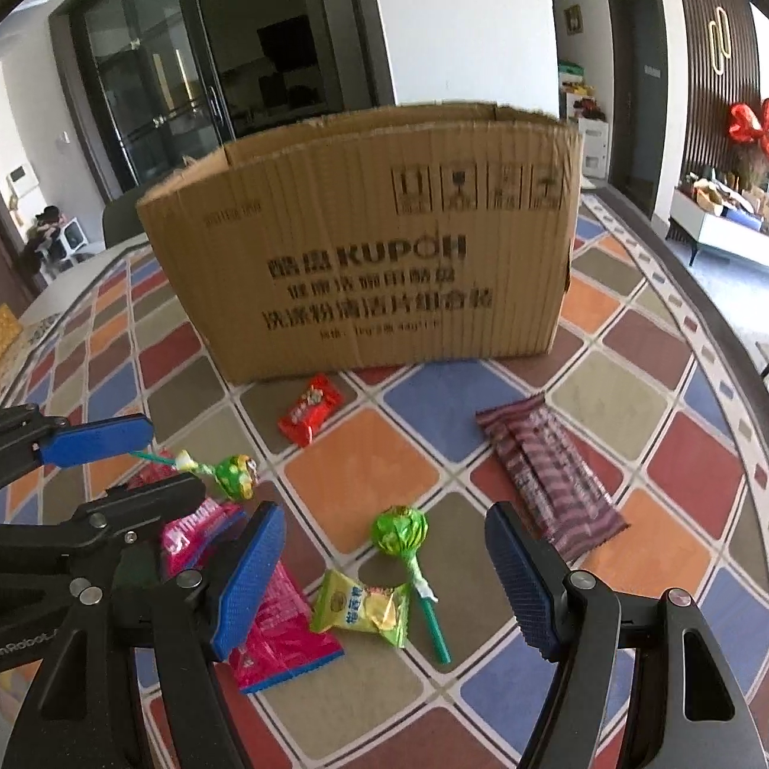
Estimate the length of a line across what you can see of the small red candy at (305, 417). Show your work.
Physical span ≈ 4.2 cm
Edge pixels: (289, 438), (332, 384)
Apparent span = √((332 - 289)² + (438 - 384)²) = 69 px
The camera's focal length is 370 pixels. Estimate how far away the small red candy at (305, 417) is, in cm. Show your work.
Depth = focal length · physical span / apparent span = 370 · 4.2 / 69 = 22.5 cm
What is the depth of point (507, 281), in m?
0.181
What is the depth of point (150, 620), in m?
0.061
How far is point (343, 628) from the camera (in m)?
0.145
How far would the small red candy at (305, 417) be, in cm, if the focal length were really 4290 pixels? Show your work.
Depth = focal length · physical span / apparent span = 4290 · 4.2 / 69 = 261.1 cm
